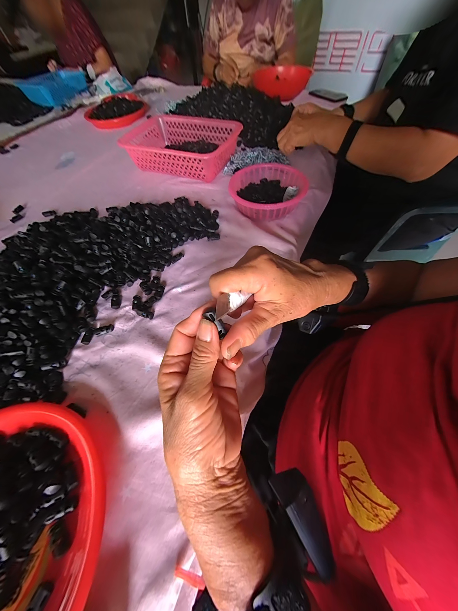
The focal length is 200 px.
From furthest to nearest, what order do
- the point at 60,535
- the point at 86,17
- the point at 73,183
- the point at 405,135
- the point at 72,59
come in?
the point at 72,59, the point at 86,17, the point at 73,183, the point at 405,135, the point at 60,535

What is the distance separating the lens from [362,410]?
6.96 inches

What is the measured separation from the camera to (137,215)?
0.417 metres

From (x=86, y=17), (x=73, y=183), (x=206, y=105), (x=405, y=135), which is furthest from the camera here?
(x=86, y=17)

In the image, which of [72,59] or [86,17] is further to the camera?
[72,59]

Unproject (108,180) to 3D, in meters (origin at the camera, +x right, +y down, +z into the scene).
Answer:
(-0.336, -0.350, 0.555)

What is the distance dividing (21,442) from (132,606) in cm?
20.8

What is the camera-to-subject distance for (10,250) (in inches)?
16.30

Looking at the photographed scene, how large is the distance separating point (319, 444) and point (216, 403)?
0.475 feet

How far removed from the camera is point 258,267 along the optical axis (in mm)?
165

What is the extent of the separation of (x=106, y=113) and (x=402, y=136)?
950 mm

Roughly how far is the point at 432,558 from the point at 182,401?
16.9cm

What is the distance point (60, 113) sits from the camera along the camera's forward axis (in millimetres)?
842

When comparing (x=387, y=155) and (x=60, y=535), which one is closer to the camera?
(x=60, y=535)

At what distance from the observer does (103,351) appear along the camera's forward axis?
12.18 inches

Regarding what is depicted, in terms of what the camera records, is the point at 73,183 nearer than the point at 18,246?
No

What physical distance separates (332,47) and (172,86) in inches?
43.95

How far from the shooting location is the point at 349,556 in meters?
0.172

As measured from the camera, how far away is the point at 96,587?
0.606 ft

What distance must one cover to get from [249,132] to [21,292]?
755mm

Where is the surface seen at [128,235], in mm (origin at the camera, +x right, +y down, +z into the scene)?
(-200, -139, 394)

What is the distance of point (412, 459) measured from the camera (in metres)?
0.133

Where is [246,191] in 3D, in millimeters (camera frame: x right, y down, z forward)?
(41, -274, 478)
